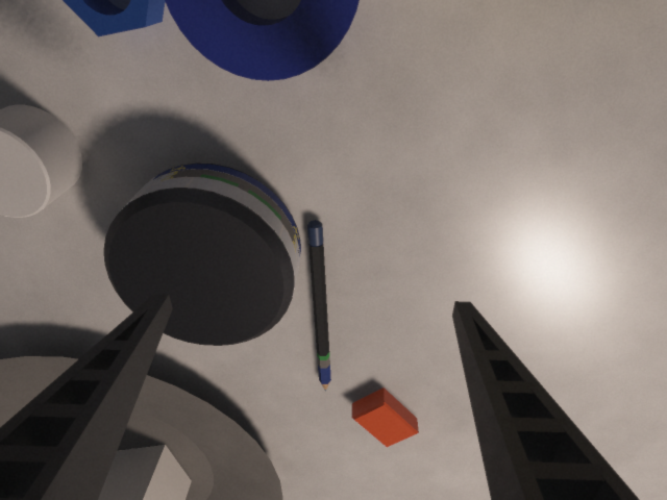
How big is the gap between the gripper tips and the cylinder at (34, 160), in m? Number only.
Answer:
0.130
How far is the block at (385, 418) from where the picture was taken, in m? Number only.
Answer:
0.280
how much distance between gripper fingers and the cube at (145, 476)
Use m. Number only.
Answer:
0.232
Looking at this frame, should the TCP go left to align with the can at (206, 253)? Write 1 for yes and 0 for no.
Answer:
1
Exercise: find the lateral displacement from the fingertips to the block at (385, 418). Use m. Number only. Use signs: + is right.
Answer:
+0.036
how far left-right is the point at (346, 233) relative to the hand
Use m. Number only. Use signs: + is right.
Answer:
+0.011
